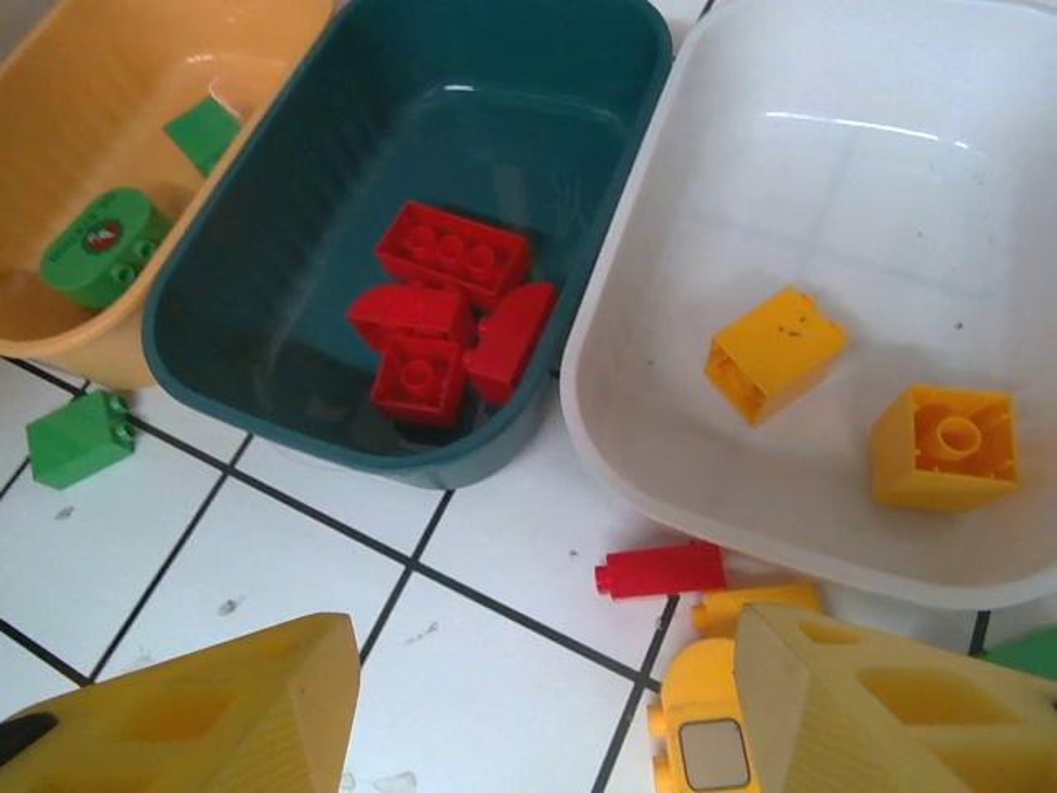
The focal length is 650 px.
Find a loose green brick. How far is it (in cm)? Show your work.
Location: (80, 438)
Edges: (62, 406), (96, 471)
Apparent size = √((96 - 62)² + (471 - 406)²) = 73 px
True size ≈ 3.5 cm
Distance from the camera = focal length × true size / apparent size = 650 × 3.5 / 73 = 31.2 cm
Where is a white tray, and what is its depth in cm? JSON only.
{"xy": [859, 166], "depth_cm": 30.7}
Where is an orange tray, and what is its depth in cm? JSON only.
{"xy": [50, 99], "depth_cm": 35.1}
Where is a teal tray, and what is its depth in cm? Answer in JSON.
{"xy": [545, 99], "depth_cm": 34.7}
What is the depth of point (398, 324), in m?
0.271
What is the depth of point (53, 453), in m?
0.293
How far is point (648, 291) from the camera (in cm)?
28.8
